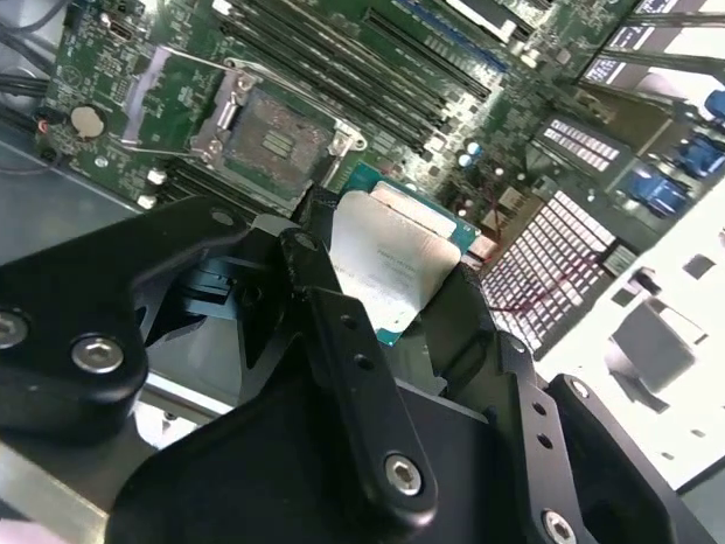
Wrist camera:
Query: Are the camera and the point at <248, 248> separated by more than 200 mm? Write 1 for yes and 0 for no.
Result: 0
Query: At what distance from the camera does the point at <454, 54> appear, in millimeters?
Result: Depth: 286 mm.
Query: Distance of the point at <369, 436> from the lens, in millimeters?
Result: Roughly 65 mm.
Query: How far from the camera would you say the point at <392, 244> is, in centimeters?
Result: That's 14.4 cm.
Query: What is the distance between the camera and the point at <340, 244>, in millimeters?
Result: Somewhere near 144 mm.
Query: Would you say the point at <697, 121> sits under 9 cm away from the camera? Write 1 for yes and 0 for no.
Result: 0
